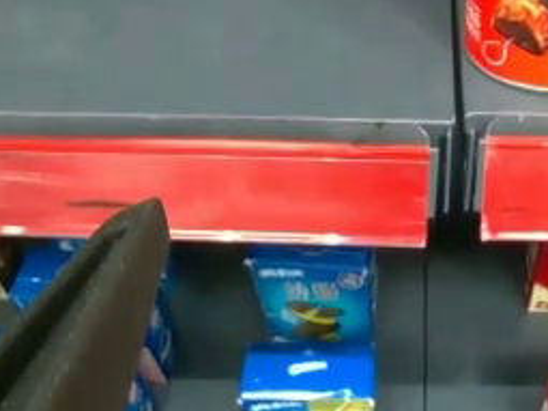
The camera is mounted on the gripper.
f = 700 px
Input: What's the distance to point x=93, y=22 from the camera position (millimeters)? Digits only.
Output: 322
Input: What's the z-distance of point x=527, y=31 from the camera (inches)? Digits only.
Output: 9.4
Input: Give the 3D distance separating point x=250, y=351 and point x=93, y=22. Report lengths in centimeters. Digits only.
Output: 27.1
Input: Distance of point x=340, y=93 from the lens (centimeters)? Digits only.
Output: 27.0
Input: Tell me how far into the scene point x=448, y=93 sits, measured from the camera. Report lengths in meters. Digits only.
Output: 0.261
